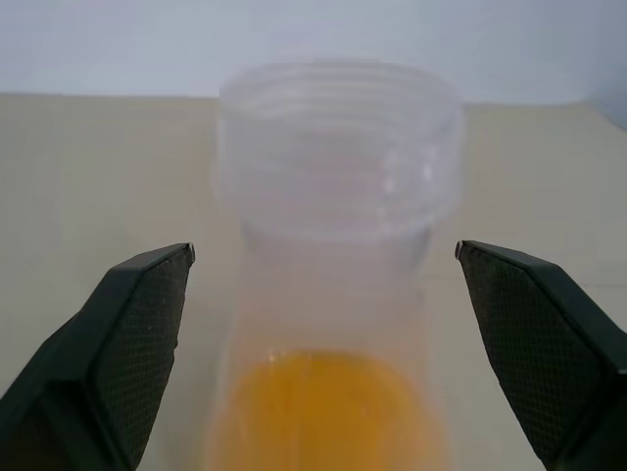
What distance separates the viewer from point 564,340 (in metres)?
0.062

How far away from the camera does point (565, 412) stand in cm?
6.3

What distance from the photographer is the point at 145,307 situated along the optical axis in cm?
7.1

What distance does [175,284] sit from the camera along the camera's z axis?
0.090 meters

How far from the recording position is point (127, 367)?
6.4 centimetres

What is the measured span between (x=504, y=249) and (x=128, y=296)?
79 millimetres

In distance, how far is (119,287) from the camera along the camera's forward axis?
0.067 m

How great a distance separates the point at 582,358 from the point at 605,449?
14 mm

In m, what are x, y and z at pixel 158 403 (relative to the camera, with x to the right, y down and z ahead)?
(-0.030, 0.034, 0.077)

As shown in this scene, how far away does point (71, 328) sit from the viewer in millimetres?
60

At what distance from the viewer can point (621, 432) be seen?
5.6 centimetres

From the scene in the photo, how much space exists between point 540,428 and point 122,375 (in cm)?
7.3

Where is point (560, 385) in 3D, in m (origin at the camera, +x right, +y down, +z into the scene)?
(0.042, 0.025, 0.063)

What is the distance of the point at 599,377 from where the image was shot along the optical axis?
5.7 centimetres

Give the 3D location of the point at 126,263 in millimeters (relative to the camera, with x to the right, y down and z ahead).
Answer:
(-36, 6, 77)
